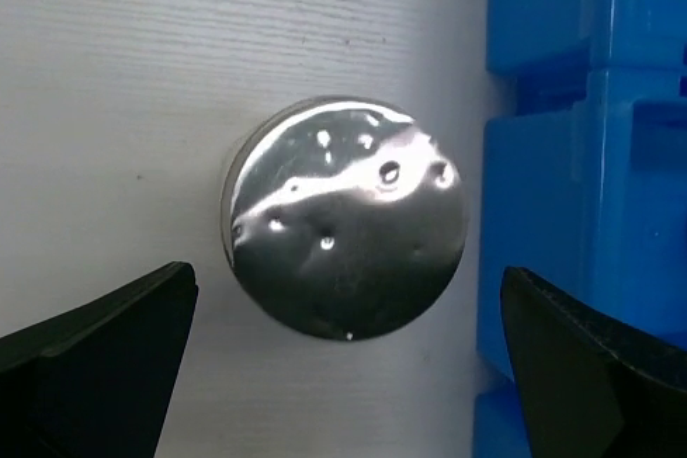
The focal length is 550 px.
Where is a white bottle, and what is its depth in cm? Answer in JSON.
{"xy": [346, 218], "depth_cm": 12.7}
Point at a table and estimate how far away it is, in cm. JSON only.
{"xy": [136, 42], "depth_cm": 24.6}
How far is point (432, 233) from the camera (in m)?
0.13
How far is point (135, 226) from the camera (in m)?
0.25
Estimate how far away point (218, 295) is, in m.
0.27
